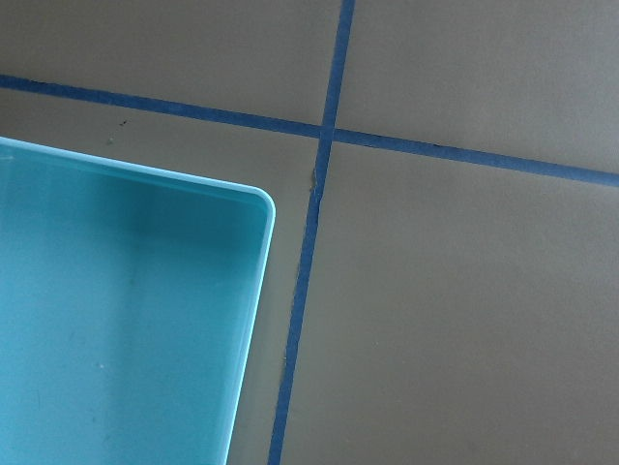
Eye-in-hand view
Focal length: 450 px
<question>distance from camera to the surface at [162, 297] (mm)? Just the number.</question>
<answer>360</answer>
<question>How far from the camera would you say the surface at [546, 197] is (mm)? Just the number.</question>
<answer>361</answer>
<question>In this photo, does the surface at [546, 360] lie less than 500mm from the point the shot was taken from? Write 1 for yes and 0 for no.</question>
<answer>1</answer>
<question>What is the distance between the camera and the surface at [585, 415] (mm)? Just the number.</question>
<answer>369</answer>
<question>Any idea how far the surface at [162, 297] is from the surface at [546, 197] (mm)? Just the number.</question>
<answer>320</answer>
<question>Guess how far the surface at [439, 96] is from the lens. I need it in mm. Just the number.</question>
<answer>357</answer>
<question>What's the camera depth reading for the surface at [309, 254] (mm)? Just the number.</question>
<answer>362</answer>
